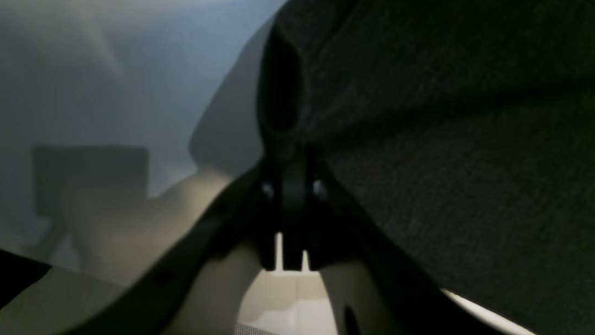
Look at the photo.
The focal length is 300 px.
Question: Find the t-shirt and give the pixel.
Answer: (479, 117)

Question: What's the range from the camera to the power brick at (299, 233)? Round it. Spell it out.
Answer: Not in view.

